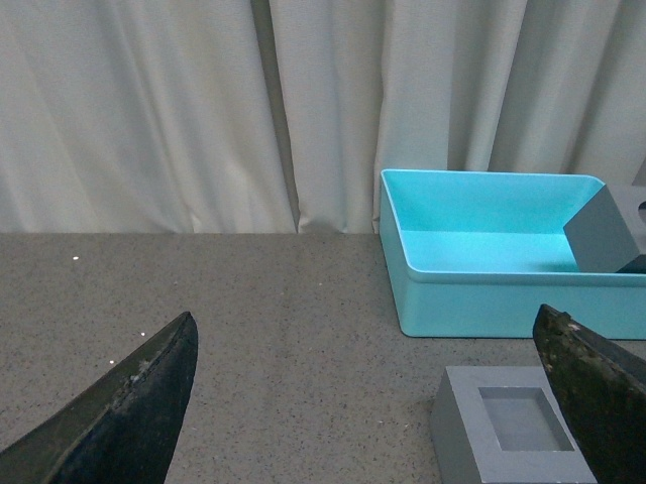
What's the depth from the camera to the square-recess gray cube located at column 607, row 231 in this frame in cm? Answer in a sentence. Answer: That's 42.5 cm.
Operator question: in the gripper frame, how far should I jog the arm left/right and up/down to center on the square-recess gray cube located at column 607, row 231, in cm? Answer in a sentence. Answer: Move the gripper 29.3 cm to the right and 13.0 cm down.
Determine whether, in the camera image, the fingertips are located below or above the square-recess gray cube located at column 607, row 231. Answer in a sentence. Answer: The fingertips appear below the square-recess gray cube located at column 607, row 231 in the camera image.
